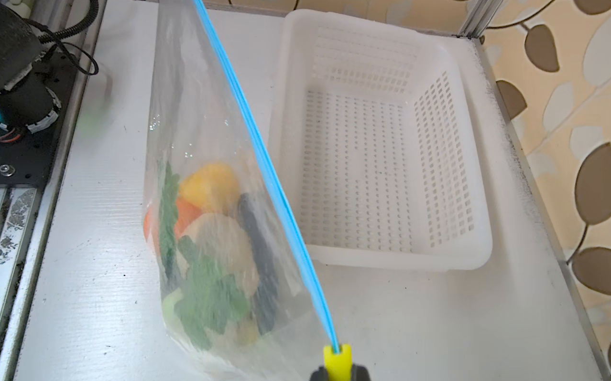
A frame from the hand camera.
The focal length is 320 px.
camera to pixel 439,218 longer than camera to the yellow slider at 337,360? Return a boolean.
true
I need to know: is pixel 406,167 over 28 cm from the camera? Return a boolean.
true
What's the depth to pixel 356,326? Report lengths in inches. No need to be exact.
about 16 in
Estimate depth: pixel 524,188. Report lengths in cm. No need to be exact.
about 53 cm
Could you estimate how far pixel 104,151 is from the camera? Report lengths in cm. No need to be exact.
about 46 cm
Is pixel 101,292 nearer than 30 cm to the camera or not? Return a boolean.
false
